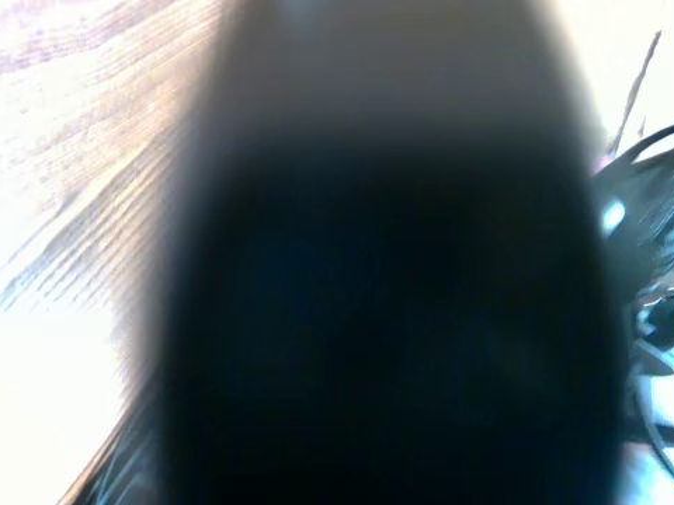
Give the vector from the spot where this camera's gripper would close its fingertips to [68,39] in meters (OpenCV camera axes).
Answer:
(-0.160, -0.158, 0.177)

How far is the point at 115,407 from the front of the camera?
1.222ft

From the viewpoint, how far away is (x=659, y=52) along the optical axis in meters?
0.698

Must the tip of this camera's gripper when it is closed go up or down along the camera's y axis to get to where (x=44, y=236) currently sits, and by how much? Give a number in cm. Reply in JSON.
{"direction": "up", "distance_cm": 4.4}

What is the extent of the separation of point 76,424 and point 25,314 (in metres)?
0.103

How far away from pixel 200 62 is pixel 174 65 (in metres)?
0.029

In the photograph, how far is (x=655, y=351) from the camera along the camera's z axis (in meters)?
0.247

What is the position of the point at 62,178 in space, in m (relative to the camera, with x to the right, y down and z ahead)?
(-0.169, -0.045, 0.288)

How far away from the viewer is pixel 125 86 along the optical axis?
31.6cm

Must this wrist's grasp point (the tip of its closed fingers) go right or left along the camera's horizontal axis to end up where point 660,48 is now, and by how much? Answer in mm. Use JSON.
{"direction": "right", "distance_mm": 509}

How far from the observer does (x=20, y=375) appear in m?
0.289

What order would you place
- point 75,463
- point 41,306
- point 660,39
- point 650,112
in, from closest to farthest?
1. point 41,306
2. point 75,463
3. point 660,39
4. point 650,112

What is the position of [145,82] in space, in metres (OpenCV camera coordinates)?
(-0.136, -0.122, 0.330)

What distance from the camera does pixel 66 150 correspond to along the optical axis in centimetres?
28.6

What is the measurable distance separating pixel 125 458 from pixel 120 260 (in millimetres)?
171

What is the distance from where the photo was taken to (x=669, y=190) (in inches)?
7.24

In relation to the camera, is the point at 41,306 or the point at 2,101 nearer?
the point at 2,101

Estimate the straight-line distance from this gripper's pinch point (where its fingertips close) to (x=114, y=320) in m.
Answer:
0.311

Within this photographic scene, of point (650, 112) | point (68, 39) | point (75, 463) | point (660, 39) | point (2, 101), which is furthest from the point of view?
point (650, 112)

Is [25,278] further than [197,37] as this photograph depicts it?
No

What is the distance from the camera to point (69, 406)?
329 millimetres

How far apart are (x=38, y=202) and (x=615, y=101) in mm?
840

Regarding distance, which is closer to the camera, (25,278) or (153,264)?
(25,278)

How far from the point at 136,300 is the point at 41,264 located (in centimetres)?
9.2

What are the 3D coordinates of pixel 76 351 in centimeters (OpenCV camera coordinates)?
(-18.2, 6.9, 32.6)

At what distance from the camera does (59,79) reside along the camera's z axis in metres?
0.272
